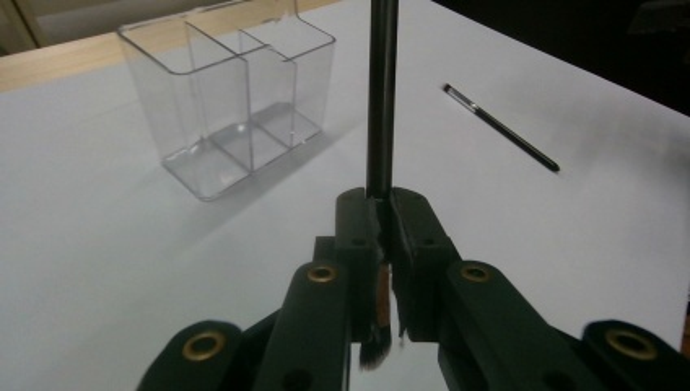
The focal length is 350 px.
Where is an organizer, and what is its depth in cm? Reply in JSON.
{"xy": [228, 61], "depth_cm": 19.0}
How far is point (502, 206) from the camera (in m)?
0.295
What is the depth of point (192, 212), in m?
0.243
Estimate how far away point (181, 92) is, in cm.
18.3
